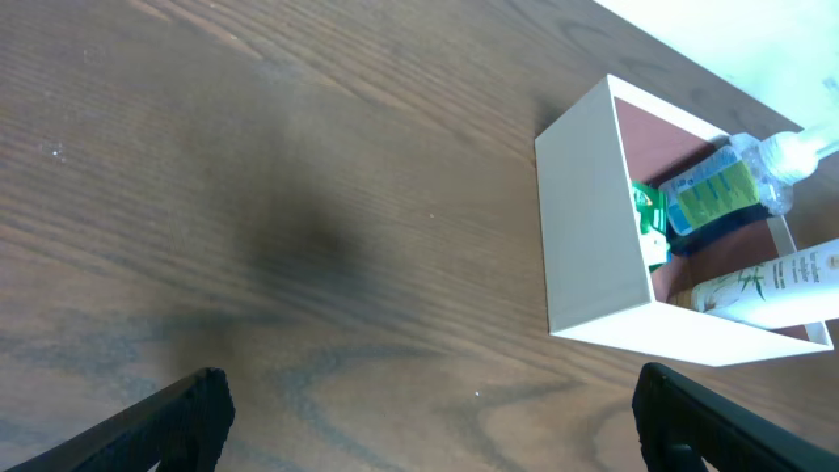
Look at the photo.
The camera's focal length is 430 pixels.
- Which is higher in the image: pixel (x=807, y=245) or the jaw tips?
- pixel (x=807, y=245)
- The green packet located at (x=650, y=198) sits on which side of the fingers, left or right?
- right
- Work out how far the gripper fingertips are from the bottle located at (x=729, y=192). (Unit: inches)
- ~14.9 inches
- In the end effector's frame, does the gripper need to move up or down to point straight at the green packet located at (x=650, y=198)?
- down
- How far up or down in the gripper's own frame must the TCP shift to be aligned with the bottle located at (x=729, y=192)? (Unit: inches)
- 2.0 inches down
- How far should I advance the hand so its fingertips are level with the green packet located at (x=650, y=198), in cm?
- ~29.1 centimeters
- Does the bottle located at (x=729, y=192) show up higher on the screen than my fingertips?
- yes
